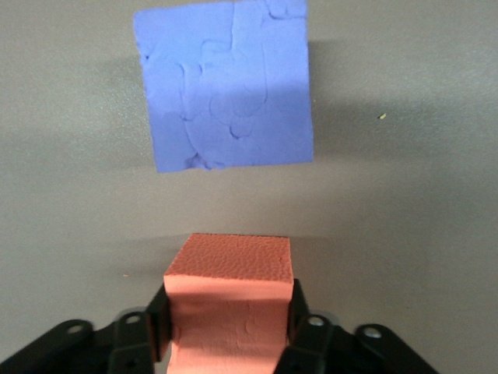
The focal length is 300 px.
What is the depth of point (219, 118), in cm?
11.0
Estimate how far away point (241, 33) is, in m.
0.105
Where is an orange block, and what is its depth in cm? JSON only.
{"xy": [229, 284], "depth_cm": 13.4}
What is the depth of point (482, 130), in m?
0.166
